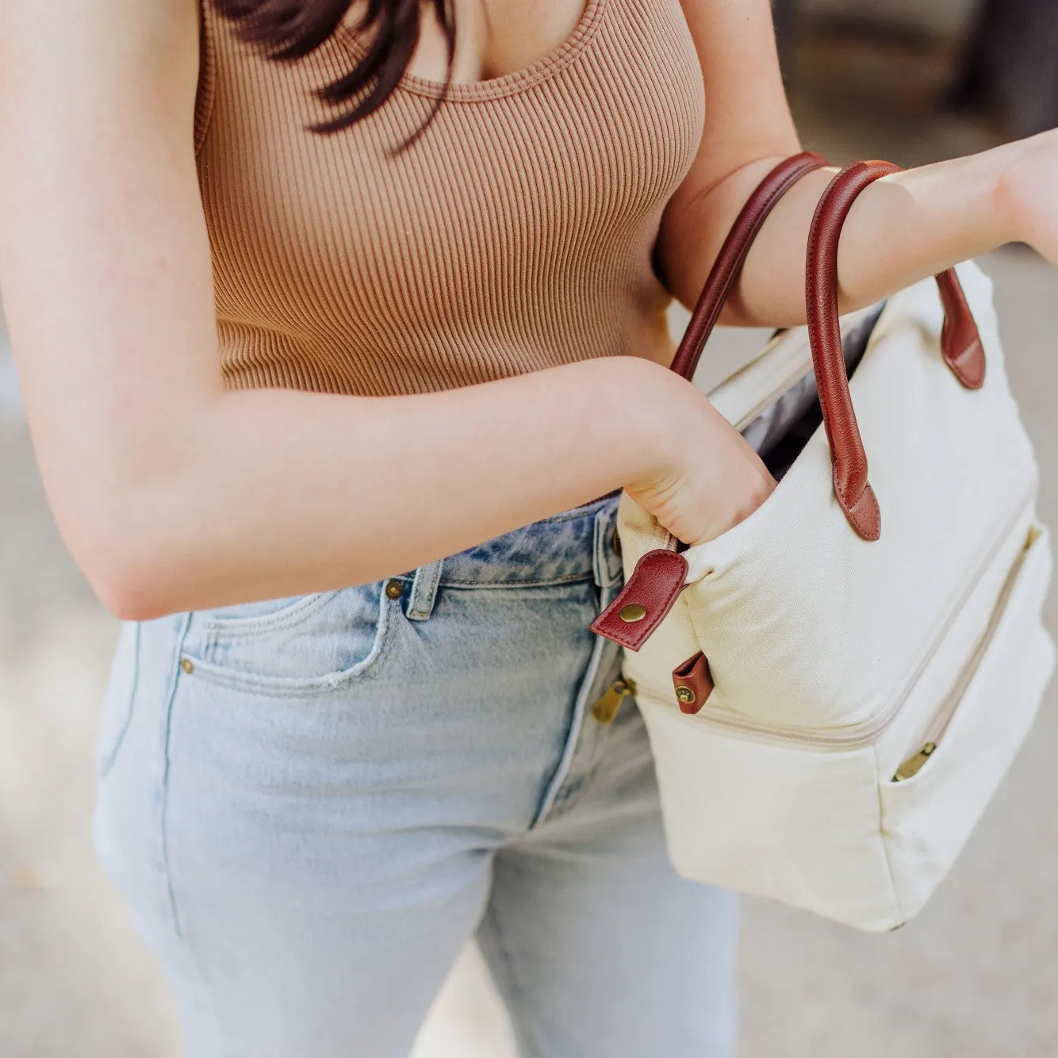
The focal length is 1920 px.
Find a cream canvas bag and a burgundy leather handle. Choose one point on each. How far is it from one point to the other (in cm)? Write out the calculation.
Cream canvas bag: pixel (846, 599), depth ≈ 79.6 cm
Burgundy leather handle: pixel (830, 343), depth ≈ 79.8 cm
Offset in the image plane ≈ 10.7 cm
Depth offset = 79.8 - 79.6 = 0.2 cm
Straight-line distance = sqrt(offset in the image plane^2 + depth offset^2) = sqrt(10.7^2 + 0.2^2) = 10.7 cm
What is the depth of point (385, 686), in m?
0.80
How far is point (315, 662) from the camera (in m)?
0.80
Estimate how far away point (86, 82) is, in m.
0.64
